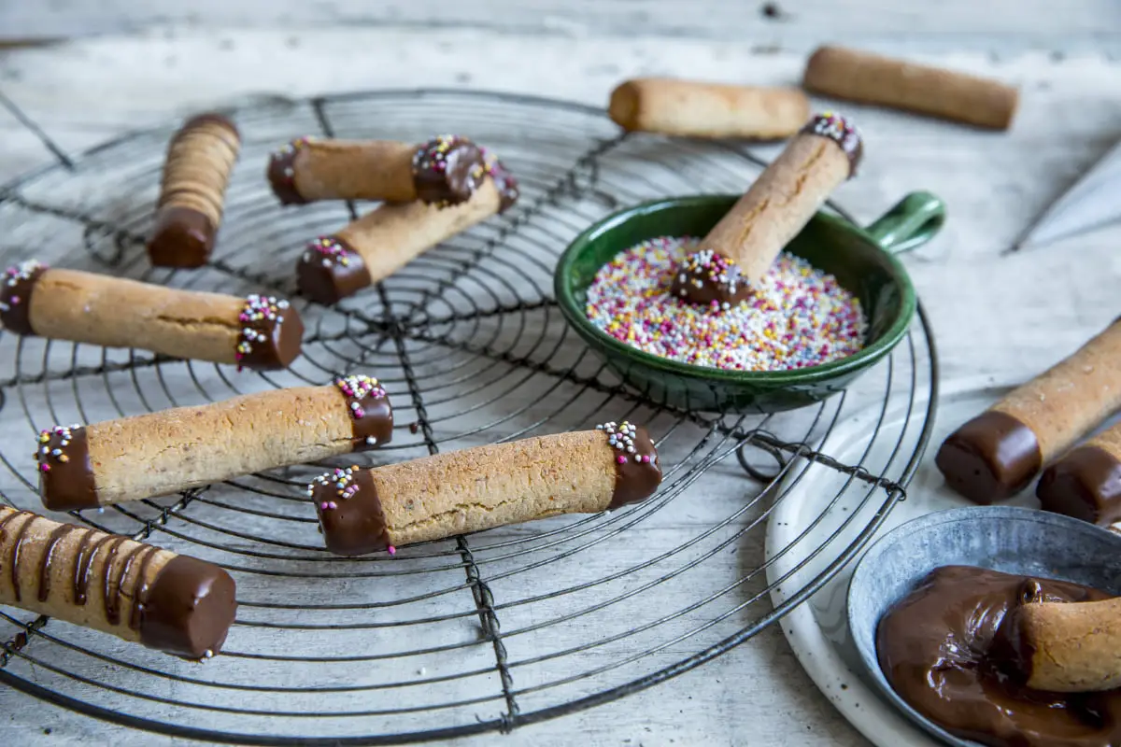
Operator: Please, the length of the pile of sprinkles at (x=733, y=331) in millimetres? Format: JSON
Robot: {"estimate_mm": 89}
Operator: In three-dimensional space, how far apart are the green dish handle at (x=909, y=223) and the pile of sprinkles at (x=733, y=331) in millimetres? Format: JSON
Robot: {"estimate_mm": 85}
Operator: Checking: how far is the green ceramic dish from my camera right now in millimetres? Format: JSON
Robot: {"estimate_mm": 515}
